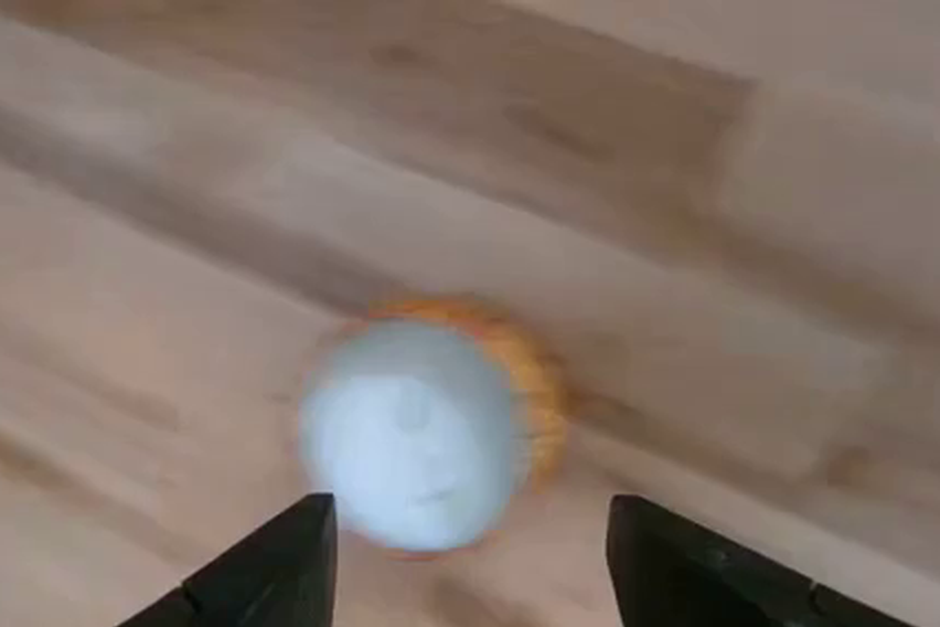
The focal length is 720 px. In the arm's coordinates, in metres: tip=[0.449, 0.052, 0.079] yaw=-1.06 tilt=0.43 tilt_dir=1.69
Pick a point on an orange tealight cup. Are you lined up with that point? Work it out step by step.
Orange tealight cup: at (438, 429)
Spot straight below the gripper: (582, 412)
Offset right in the image ~ -0.027 m
Offset up in the image ~ 0.001 m
Image right, in the arm's axes = (cos(yaw), sin(yaw)) = (cos(-1.06), sin(-1.06)) = (0.489, -0.872)
Image up, in the arm's axes = (-sin(yaw), cos(yaw)) = (0.872, 0.489)
Move = offset right * image right + offset up * image up = -0.027 * (0.489, -0.872) + 0.001 * (0.872, 0.489) = (-0.012, 0.024) m
Target = tip + move = (0.449, 0.052) + (-0.012, 0.024) = (0.437, 0.076) m
Length of the move = sqrt((-0.012)**2 + 0.024**2) = 0.027 m
Lined up (within 0.02 m)? 0.027 >= 0.02, so no
